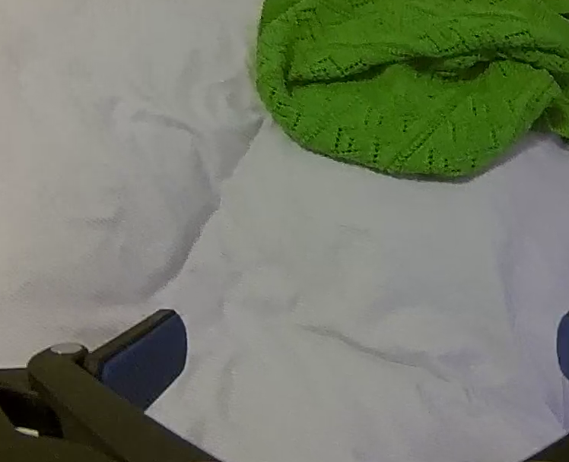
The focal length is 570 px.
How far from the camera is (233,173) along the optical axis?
0.61 metres

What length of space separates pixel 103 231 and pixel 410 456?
36.1 cm

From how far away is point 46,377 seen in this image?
89 millimetres

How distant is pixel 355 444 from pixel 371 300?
0.13 m

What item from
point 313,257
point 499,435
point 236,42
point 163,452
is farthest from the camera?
point 236,42

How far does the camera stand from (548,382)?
460 millimetres

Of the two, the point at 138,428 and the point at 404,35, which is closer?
the point at 138,428

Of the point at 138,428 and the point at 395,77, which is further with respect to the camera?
the point at 395,77

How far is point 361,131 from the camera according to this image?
544 millimetres

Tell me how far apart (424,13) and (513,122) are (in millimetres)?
162

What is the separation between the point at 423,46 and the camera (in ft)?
1.79

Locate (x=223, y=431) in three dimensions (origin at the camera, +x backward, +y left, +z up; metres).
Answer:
(-0.486, 0.059, -0.181)

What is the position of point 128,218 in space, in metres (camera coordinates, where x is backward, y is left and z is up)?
(-0.568, 0.162, 0.011)

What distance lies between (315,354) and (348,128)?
0.22 m

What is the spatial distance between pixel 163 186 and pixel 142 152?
0.05m

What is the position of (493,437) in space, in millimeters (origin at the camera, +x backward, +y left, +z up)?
(-436, -171, -181)

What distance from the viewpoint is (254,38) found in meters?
0.65

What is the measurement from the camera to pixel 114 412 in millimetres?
80

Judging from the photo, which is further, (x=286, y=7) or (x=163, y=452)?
(x=286, y=7)

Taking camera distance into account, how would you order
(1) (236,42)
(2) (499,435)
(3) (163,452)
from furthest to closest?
(1) (236,42) → (2) (499,435) → (3) (163,452)

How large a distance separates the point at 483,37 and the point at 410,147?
0.479 feet

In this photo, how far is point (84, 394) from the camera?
0.278ft

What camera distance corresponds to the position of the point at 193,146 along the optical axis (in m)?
0.61
